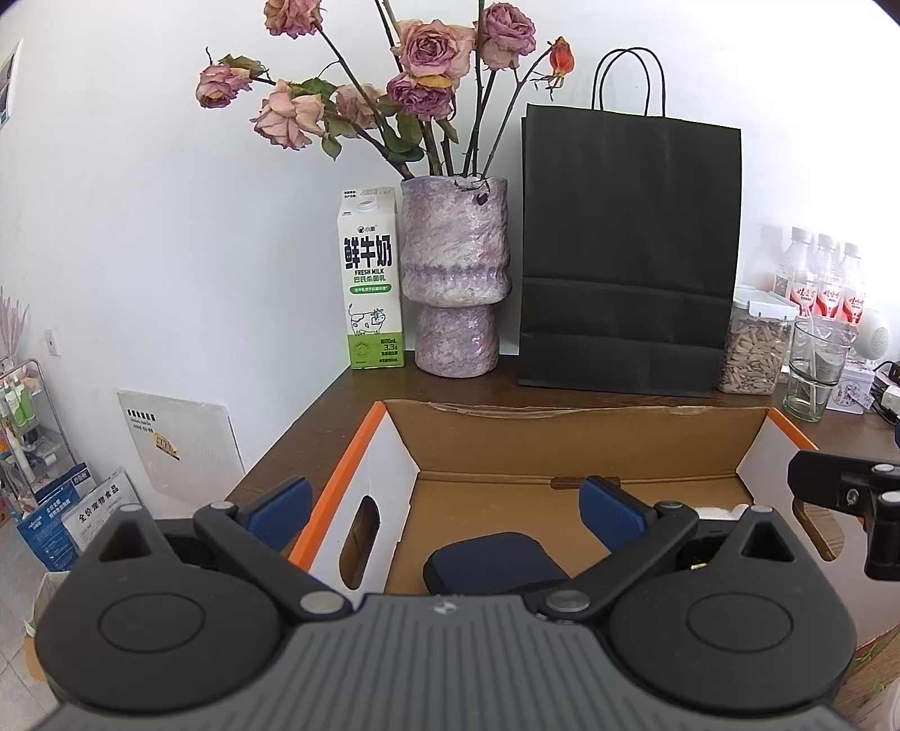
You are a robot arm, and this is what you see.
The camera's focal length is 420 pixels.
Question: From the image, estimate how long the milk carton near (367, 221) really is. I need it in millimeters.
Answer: ~233 millimeters

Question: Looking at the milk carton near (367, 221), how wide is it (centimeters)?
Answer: ~7.1 centimeters

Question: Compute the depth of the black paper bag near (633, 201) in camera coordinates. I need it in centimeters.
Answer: ~40.3 centimeters

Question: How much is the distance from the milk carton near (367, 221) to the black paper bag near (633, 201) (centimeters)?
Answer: ~31.3 centimeters

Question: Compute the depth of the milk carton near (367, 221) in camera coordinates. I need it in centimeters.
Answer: ~48.4 centimeters

